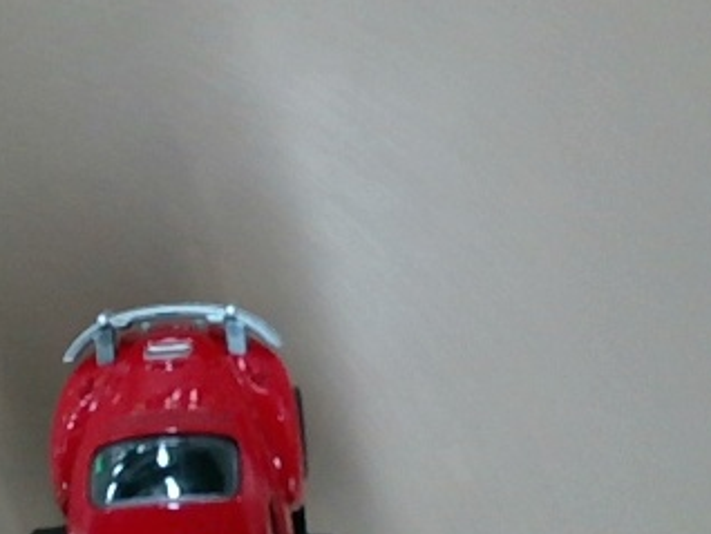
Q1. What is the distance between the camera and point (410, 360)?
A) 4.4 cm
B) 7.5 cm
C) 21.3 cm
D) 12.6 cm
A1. C) 21.3 cm

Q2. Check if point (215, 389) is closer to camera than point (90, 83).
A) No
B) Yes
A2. B) Yes

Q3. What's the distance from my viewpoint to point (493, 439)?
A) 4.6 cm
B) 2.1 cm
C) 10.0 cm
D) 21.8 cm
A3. D) 21.8 cm

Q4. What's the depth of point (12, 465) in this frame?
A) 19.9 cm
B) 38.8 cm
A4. A) 19.9 cm

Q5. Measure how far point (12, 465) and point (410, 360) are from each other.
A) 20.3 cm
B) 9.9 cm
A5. B) 9.9 cm

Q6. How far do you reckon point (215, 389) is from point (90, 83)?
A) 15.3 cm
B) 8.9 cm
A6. B) 8.9 cm

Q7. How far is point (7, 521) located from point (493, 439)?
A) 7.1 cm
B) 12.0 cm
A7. B) 12.0 cm

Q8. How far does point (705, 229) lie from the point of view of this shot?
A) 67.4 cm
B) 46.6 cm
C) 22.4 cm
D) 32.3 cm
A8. C) 22.4 cm

